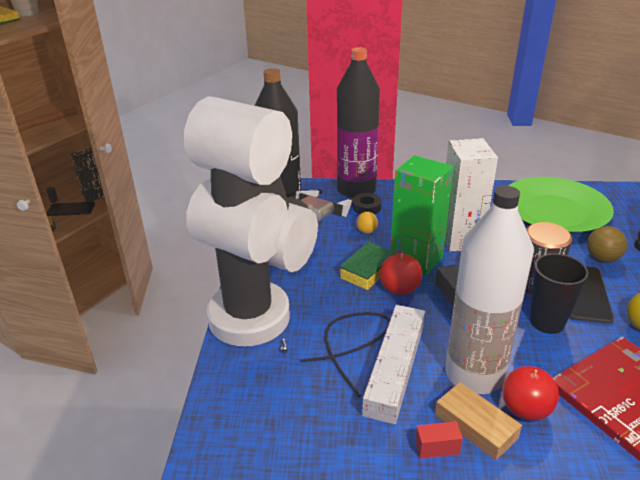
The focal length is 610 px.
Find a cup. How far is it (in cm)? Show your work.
Location: (554, 294)
Edge pixels: (555, 333), (562, 254)
Span in the image = √((562 - 555)² + (333 - 254)²) = 79 px
Actual span ≈ 12.6 cm
Distance from the camera = focal length · actual span / span in the image = 610 · 12.6 / 79 = 97.3 cm
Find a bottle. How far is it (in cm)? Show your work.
Location: (489, 295)
Edge pixels: (457, 282), (523, 295)
Span in the image = √((523 - 457)² + (295 - 282)²) = 67 px
Actual span ≈ 8.4 cm
Distance from the camera = focal length · actual span / span in the image = 610 · 8.4 / 67 = 76.5 cm
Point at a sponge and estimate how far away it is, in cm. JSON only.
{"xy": [365, 265], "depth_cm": 108.5}
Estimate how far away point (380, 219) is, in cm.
126.0
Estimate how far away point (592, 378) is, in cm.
87.7
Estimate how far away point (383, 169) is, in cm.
259.4
